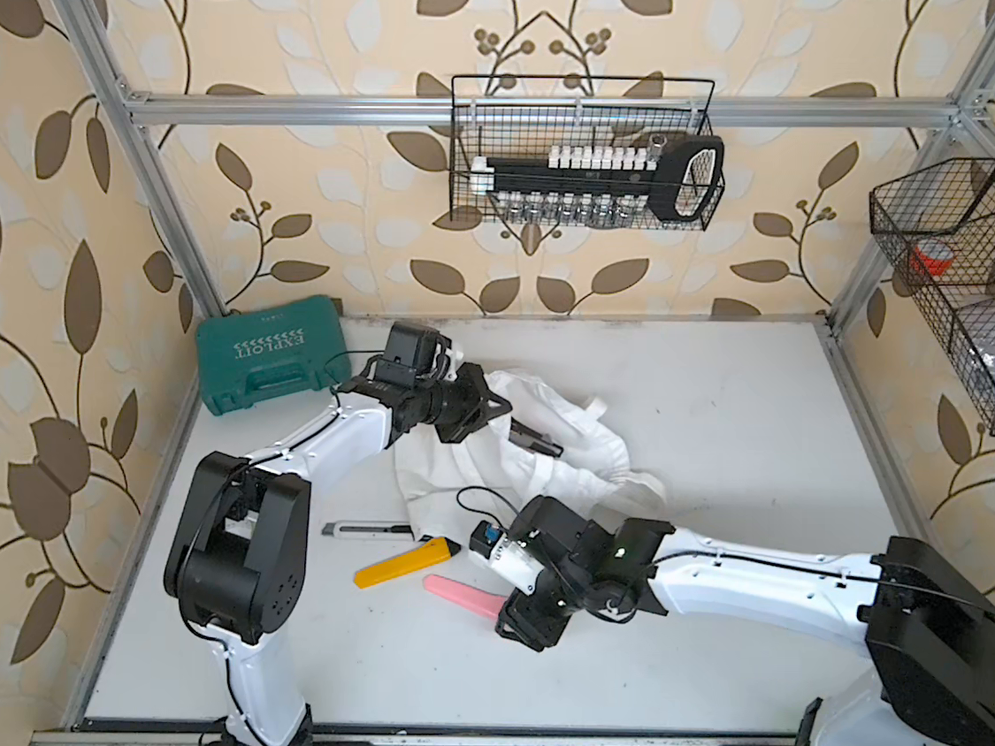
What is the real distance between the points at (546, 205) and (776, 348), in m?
0.573
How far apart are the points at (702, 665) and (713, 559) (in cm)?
38.5
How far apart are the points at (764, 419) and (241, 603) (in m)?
0.898
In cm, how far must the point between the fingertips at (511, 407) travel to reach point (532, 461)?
9.5
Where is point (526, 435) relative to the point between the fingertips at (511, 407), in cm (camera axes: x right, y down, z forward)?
2.6, 4.5, 8.3
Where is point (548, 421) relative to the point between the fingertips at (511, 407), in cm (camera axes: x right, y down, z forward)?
6.0, 2.3, 8.5
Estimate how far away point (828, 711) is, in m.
0.627
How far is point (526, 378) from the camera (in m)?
0.919
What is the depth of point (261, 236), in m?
1.124
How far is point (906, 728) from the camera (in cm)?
50.7
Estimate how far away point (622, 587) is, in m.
0.593
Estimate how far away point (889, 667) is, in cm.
43.9
